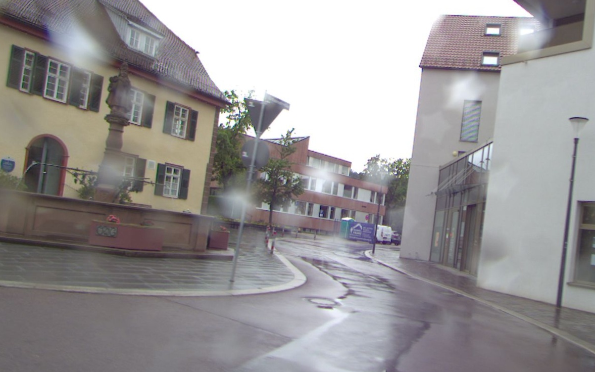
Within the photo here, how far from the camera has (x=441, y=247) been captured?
2506cm

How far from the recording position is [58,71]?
22.3 m

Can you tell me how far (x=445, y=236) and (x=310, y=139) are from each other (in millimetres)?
45010

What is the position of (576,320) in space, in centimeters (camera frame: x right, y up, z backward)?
(765, -354, -1271)

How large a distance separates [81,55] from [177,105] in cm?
524

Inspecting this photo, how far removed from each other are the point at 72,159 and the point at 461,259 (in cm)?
1735

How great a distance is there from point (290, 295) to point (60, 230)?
18.9 feet

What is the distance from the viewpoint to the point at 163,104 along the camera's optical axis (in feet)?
86.1

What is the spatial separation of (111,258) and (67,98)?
13.9 meters

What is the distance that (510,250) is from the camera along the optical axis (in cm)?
1470

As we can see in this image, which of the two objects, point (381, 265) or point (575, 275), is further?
point (381, 265)

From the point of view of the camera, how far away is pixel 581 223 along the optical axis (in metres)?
13.3

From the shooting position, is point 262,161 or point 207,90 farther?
point 207,90

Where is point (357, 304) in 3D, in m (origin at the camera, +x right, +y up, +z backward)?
(1.13, -2.13, -9.20)

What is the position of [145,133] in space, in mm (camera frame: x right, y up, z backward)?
(-7279, 2392, -25516)

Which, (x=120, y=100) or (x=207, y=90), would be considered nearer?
(x=120, y=100)

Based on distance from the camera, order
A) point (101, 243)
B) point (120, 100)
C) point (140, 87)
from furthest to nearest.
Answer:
point (140, 87) → point (120, 100) → point (101, 243)

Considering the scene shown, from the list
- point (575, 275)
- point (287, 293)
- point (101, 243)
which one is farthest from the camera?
point (575, 275)

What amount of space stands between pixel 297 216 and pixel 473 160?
4159 cm

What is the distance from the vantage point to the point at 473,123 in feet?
91.6

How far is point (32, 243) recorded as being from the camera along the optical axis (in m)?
10.9

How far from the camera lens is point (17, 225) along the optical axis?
38.2ft

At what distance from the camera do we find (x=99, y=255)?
10.9 meters
